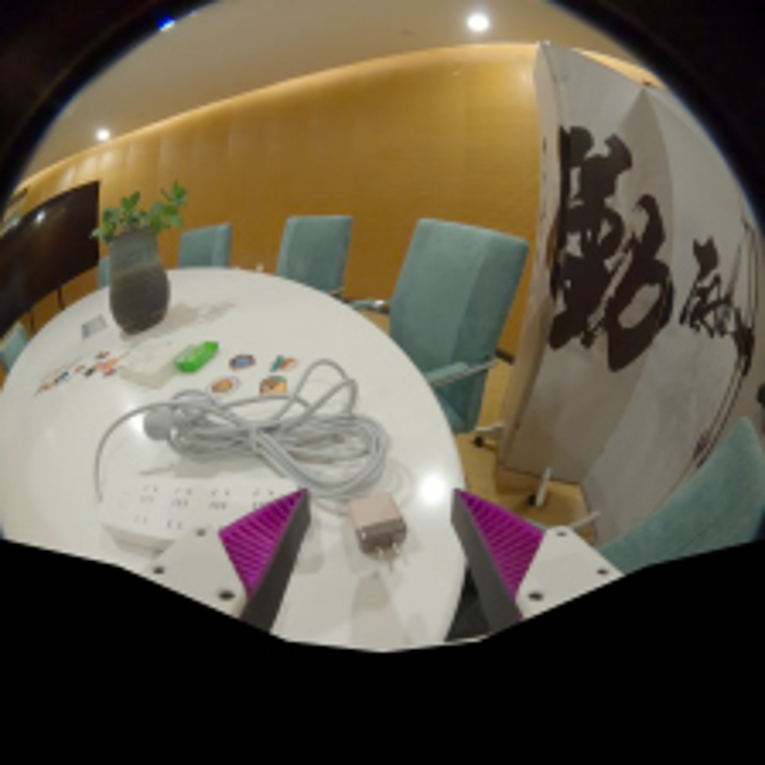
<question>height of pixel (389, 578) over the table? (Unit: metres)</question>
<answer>0.000</answer>
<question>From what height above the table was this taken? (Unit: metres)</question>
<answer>0.242</answer>
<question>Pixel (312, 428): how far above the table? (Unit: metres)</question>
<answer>0.032</answer>
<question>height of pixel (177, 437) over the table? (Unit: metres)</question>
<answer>0.029</answer>
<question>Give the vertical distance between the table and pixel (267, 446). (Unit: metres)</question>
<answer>0.030</answer>
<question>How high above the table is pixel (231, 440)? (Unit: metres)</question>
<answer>0.024</answer>
